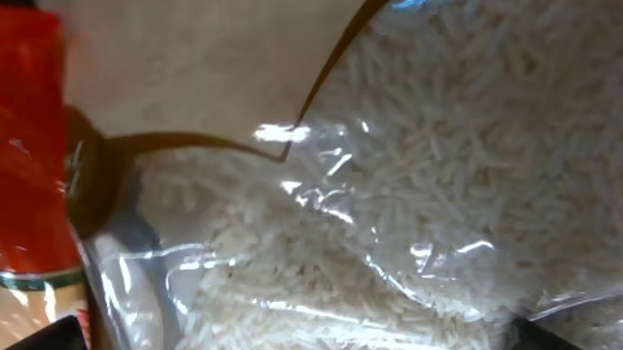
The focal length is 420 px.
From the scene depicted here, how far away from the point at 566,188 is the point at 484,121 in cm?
2.3

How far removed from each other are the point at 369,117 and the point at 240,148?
0.026 metres

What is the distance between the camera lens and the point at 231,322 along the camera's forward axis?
9.5 cm

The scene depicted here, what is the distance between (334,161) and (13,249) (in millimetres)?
73

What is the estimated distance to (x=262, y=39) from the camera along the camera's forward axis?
7.6 centimetres

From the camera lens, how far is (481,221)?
3.40 inches

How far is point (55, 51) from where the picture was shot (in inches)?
2.95

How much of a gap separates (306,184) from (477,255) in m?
0.039

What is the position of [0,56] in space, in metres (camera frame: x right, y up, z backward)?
(-0.054, 0.021, -0.072)

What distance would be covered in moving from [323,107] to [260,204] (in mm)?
24

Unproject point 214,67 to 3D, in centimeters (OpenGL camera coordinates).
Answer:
(-1.8, 2.0, -7.8)

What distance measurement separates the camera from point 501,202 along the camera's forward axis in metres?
0.085

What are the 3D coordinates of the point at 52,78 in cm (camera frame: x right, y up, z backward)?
(-4.8, 1.8, -7.7)

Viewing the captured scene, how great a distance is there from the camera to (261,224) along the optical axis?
0.289 feet

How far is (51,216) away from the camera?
89 millimetres

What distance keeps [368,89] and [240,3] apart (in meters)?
0.027

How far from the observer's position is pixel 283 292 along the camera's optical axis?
0.092 metres

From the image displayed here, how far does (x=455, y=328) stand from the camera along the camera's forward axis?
9.4 centimetres
